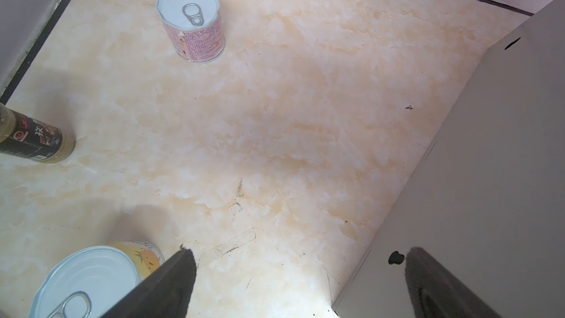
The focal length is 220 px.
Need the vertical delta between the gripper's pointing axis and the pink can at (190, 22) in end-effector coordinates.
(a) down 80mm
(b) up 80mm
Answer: b
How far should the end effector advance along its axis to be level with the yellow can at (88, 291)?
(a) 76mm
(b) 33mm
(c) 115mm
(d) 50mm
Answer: d
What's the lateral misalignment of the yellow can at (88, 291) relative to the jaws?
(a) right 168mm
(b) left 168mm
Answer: b
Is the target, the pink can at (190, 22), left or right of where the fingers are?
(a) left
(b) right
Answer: a
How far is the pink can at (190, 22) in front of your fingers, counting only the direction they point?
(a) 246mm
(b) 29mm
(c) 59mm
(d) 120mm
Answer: a
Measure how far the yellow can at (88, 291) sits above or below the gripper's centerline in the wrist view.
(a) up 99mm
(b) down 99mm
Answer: b
